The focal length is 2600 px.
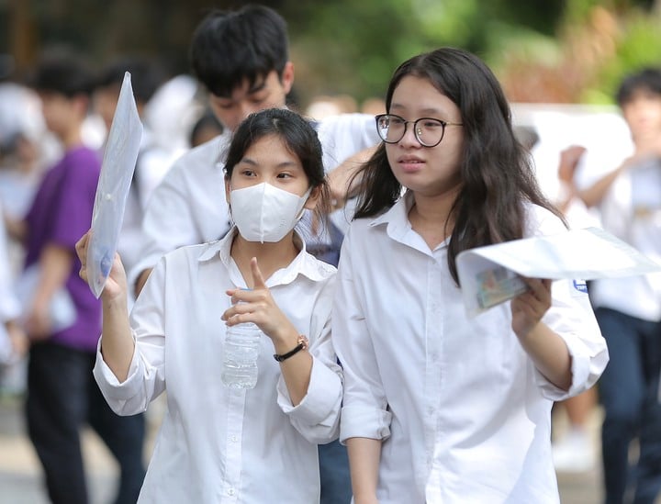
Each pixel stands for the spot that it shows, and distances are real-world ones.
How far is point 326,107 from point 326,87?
1290cm

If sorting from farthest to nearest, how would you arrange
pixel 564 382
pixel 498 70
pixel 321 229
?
pixel 498 70 > pixel 321 229 > pixel 564 382

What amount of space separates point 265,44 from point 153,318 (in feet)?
7.28

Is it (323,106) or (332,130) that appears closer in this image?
(332,130)

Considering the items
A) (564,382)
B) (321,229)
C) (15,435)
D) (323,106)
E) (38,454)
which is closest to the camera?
(564,382)

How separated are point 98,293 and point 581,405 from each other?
10.3 m

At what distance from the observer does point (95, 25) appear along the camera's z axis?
36031mm

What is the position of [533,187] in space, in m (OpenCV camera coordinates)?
(0.49, -0.16, 6.32)

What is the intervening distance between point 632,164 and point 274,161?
6.46 meters

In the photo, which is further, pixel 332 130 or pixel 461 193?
pixel 332 130

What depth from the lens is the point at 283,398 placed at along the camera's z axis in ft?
20.2

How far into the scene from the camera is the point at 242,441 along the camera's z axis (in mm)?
6281

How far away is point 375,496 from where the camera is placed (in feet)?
20.0

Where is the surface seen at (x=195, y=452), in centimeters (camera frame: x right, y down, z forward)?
(-33, 48, 627)

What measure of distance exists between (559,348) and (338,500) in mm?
2082

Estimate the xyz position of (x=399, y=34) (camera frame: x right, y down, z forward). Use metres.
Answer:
(0.97, -3.04, 36.41)

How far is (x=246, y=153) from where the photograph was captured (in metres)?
6.45

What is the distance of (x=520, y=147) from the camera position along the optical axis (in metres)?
6.39

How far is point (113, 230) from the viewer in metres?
5.89

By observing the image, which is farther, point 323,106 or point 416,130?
point 323,106

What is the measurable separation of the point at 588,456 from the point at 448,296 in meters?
9.88

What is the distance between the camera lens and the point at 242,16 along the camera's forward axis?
28.9 ft

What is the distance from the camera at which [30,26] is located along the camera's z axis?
112 feet
